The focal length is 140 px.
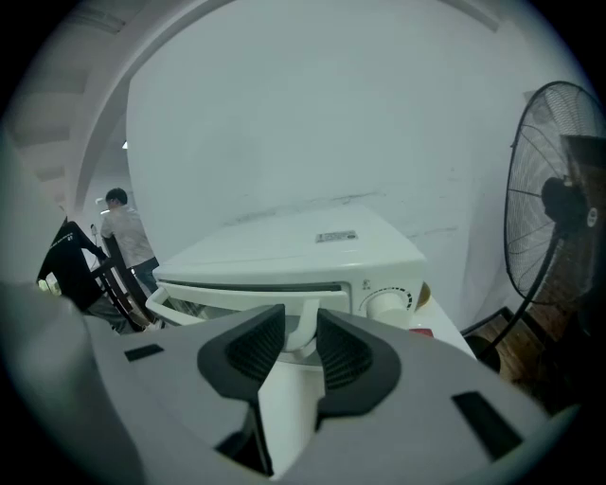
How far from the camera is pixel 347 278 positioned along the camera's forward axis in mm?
124

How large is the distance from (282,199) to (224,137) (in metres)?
0.276

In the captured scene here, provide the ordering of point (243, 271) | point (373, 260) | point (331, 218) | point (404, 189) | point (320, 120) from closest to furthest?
point (373, 260) < point (243, 271) < point (331, 218) < point (320, 120) < point (404, 189)

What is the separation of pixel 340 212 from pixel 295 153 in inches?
8.88

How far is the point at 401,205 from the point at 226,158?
558 mm

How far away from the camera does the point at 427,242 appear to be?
41.1 centimetres

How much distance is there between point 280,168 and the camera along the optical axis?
381 millimetres

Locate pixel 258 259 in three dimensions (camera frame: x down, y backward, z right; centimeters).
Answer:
(2.1, -15.7, -5.2)

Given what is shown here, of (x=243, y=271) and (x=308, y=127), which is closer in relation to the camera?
(x=243, y=271)

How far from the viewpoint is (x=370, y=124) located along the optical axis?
308 millimetres

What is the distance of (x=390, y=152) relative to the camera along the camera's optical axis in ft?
1.083

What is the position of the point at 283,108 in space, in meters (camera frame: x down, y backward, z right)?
(-0.371, -0.315, -0.056)

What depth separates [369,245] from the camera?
14.3 centimetres

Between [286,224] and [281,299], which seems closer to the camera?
[281,299]

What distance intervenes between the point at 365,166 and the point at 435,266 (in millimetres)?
470

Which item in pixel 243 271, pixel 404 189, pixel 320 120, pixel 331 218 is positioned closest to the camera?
pixel 243 271

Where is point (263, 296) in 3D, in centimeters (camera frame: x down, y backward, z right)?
(5.5, -13.2, -3.9)

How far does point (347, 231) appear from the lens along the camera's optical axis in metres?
0.176

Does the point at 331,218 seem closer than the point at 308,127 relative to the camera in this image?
Yes

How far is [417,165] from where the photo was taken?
330mm

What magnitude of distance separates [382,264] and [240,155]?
18.13 inches

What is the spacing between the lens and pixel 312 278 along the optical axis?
0.130 meters

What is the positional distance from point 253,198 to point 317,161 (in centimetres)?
22.2
